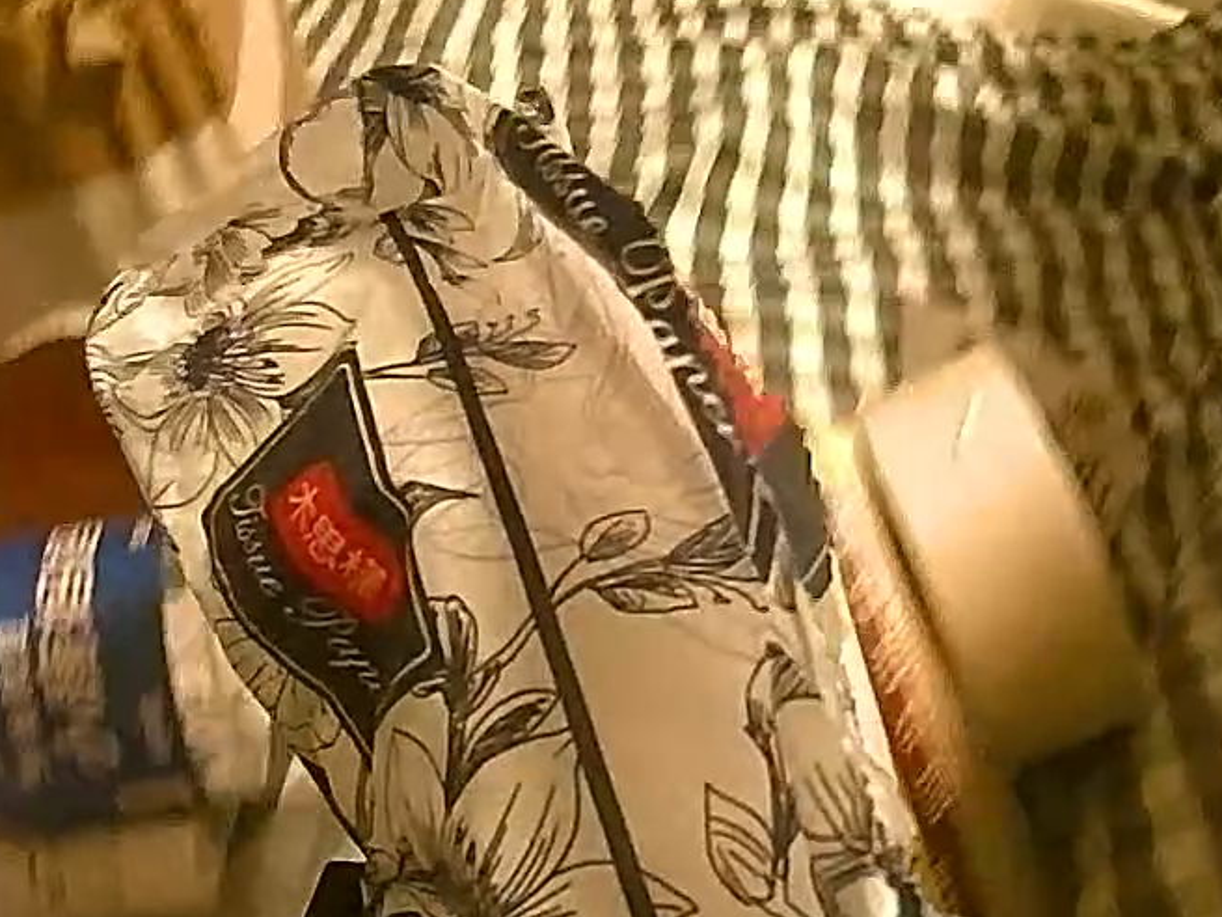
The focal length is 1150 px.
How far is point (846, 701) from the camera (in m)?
0.095
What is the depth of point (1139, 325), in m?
0.320
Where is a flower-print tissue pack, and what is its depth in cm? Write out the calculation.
Location: (477, 500)
Opposite edges: (320, 782), (841, 602)
Span in pixels = √((841 - 320)² + (782 - 602)²) = 551 px
Physical span ≈ 4.9 cm
Depth = focal length · physical span / span in pixels = 1150 · 4.9 / 551 = 10.2 cm
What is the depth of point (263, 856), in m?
0.230
